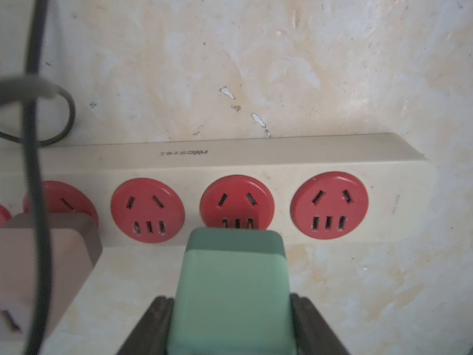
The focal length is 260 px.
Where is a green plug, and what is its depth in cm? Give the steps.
Position in the image: (231, 333)
Opposite edges: (174, 301), (290, 301)
Size in the image = 290 - 174 = 116 px
Real size ≈ 3.7 cm
Distance from the camera = focal length · real size / size in the image = 260 · 3.7 / 116 = 8.3 cm
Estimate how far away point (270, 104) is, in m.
0.13
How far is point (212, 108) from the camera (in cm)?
13.5
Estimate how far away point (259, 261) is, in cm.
9.4
